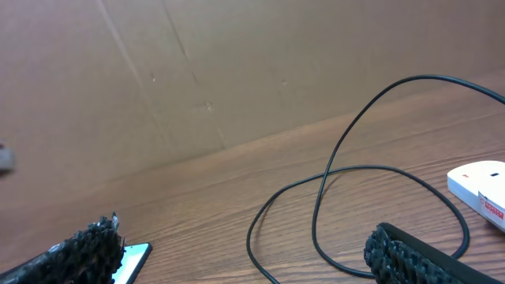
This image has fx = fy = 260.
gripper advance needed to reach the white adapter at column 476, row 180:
16.6 cm
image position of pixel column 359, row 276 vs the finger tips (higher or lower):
Lower
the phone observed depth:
40.1 cm
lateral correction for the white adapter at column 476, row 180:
Right
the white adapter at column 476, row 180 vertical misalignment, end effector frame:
8.4 cm down
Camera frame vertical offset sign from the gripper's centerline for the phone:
Down
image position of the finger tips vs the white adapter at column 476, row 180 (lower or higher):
Lower
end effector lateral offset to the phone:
17.9 cm to the left
